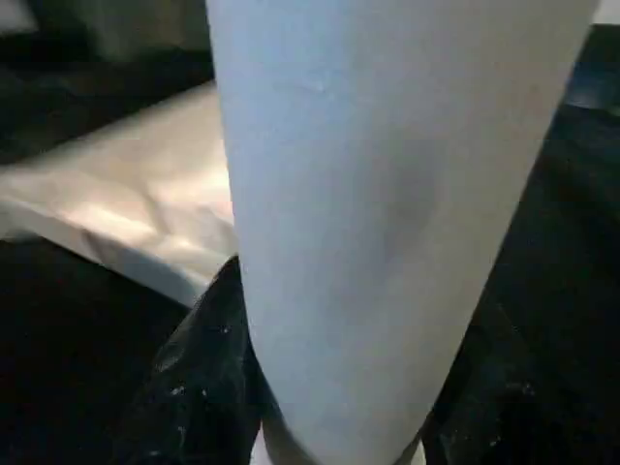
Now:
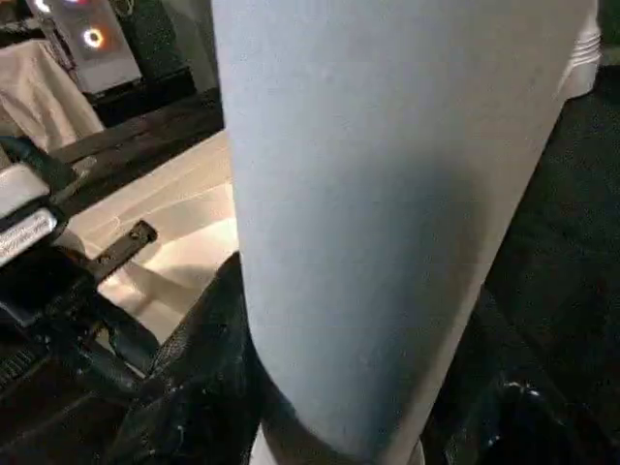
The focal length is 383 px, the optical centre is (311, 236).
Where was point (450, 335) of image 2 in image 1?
on the gripper
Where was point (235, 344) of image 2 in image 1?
on the gripper
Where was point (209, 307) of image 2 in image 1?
on the gripper
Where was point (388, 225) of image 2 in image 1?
moved
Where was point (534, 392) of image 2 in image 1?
on the gripper
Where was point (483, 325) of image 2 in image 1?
on the gripper
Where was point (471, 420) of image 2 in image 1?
on the gripper
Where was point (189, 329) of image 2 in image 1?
on the gripper
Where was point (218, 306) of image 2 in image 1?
on the gripper
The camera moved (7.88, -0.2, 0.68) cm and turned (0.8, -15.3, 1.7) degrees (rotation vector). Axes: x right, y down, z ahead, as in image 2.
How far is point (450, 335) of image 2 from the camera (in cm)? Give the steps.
In image 1: it moves with the camera, so can't triangulate
Depth by eye ~ 6.4 cm
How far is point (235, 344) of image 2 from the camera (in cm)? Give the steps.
In image 1: it moves with the camera, so can't triangulate
Depth by eye ~ 6.9 cm
